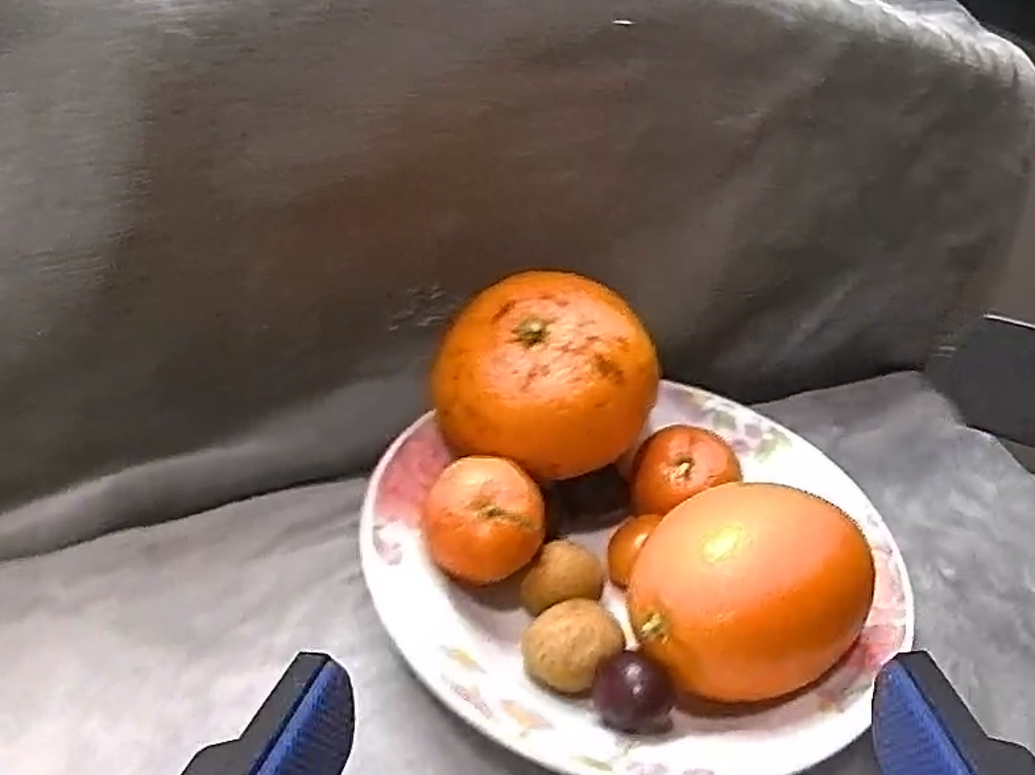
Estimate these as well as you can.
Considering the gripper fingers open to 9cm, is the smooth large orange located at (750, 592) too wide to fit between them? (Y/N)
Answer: N
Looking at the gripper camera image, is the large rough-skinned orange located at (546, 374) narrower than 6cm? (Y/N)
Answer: N
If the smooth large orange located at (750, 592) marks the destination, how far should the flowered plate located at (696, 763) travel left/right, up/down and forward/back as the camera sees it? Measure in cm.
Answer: 1cm to the right / 4cm up / 1cm forward
